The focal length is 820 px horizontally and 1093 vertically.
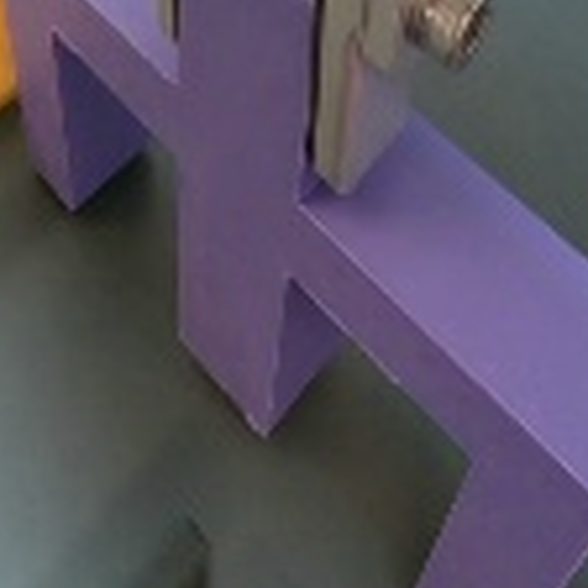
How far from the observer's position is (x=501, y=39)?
0.281 meters

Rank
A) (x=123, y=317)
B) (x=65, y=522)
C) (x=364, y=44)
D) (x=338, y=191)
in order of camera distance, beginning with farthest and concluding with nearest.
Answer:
(x=123, y=317)
(x=65, y=522)
(x=338, y=191)
(x=364, y=44)

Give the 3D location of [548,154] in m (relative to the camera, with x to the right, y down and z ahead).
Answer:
(0.079, -0.033, 0.262)

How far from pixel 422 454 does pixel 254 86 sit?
0.321 ft

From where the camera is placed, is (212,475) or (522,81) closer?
(212,475)

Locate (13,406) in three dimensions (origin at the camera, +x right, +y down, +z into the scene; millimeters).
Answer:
(-70, 21, 201)

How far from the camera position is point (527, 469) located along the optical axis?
0.140 meters

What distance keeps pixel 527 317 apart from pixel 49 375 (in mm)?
120

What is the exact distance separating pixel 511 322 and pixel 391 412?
76 mm

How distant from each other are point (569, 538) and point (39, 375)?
0.129m

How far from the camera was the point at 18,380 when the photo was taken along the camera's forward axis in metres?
0.204

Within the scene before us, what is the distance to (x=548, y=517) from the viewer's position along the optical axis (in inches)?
5.60

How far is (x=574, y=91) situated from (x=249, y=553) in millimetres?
162

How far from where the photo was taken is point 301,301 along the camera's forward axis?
0.593ft

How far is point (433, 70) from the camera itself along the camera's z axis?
0.890ft

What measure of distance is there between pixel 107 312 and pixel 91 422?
0.080ft

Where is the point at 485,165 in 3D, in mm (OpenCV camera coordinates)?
(59, -30, 257)

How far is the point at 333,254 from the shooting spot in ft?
0.494

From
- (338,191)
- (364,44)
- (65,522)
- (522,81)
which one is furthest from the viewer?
(522,81)

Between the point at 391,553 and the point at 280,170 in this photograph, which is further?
the point at 391,553

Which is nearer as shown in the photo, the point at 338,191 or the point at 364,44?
the point at 364,44

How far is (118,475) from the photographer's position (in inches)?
7.81

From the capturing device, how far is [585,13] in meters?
0.292
